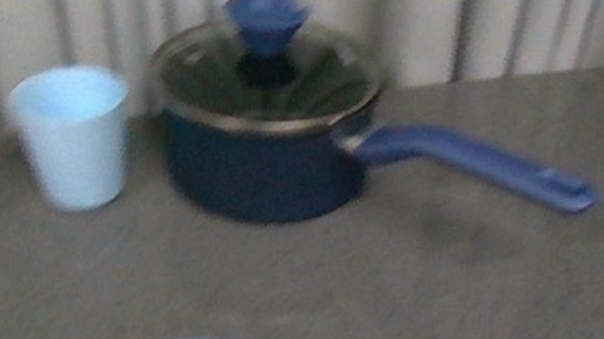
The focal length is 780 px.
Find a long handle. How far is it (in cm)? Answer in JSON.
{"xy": [555, 189], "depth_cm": 45.9}
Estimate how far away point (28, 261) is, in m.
0.52
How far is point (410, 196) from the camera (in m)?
0.61
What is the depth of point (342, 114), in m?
0.53
